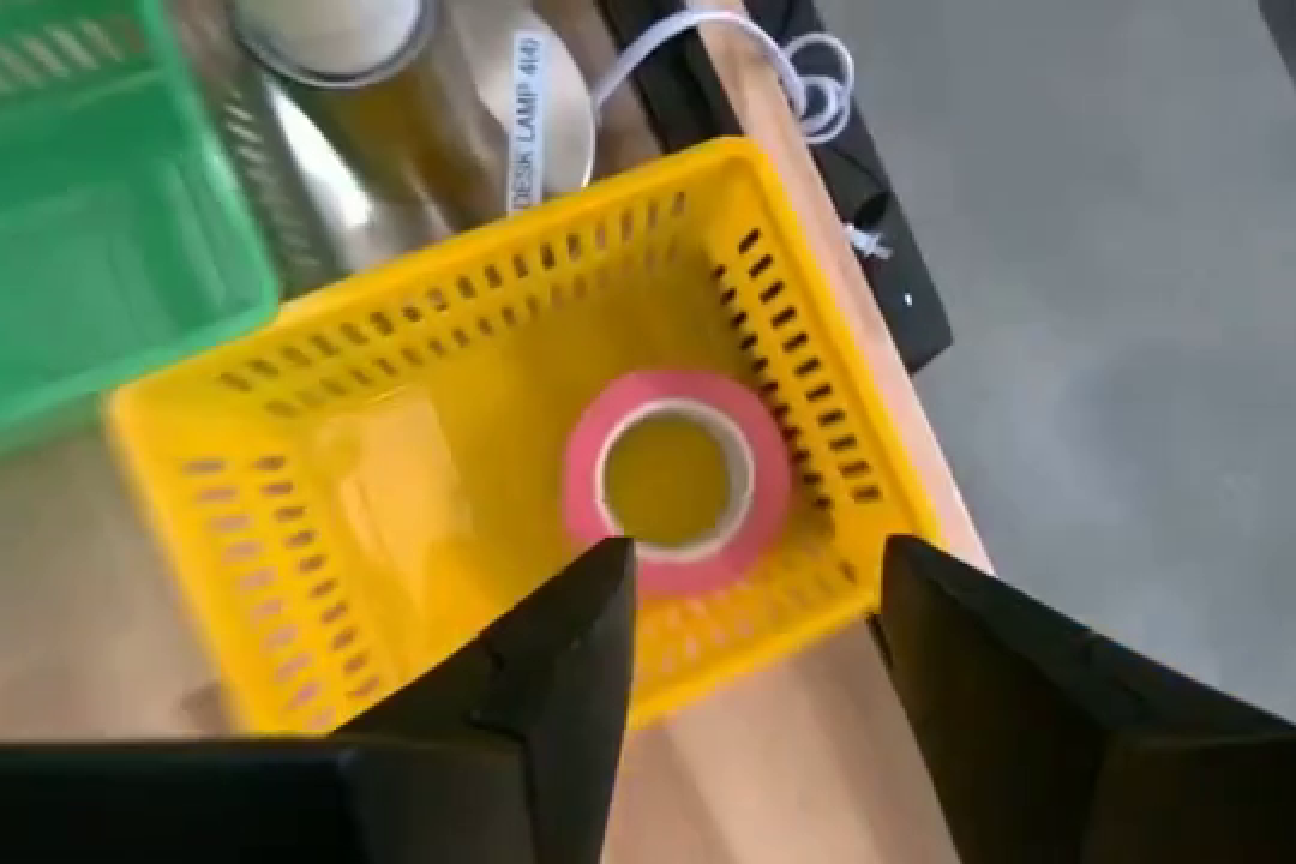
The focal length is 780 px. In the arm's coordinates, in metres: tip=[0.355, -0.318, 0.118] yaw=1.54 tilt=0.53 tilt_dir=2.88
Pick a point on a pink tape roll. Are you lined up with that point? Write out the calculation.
Pink tape roll: pixel (694, 567)
Where the gripper would land: (692, 560)
Error right in the picture ~ 0.000 m
Error up in the picture ~ -0.001 m
Picture right, in the arm's axes = (cos(yaw), sin(yaw)) = (cos(1.54), sin(1.54)) = (0.031, 1.000)
Picture up, in the arm's axes = (-sin(yaw), cos(yaw)) = (-1.000, 0.031)
Move = error right * picture right + error up * picture up = 0.000 * (0.031, 1.000) + (-0.001) * (-1.000, 0.031) = (0.001, 0.000) m
Goal = tip + move = (0.355, -0.318) + (0.001, 0.000) = (0.356, -0.318) m
Length of the move = sqrt(0.001**2 + 0.000**2) = 0.001 m
Lined up (within 0.02 m)? 0.001 < 0.02, so yes
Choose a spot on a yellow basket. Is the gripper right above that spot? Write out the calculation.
Yellow basket: pixel (342, 447)
Where the gripper would land: (692, 560)
Error right in the picture ~ -0.094 m
Error up in the picture ~ 0.030 m
Picture right, in the arm's axes = (cos(yaw), sin(yaw)) = (cos(1.54), sin(1.54)) = (0.031, 1.000)
Picture up, in the arm's axes = (-sin(yaw), cos(yaw)) = (-1.000, 0.031)
Move = error right * picture right + error up * picture up = -0.094 * (0.031, 1.000) + 0.030 * (-1.000, 0.031) = (-0.033, -0.093) m
Goal = tip + move = (0.355, -0.318) + (-0.033, -0.093) = (0.322, -0.411) m
Length of the move = sqrt((-0.033)**2 + (-0.093)**2) = 0.099 m
Lined up (within 0.02 m)? 0.099 >= 0.02, so no
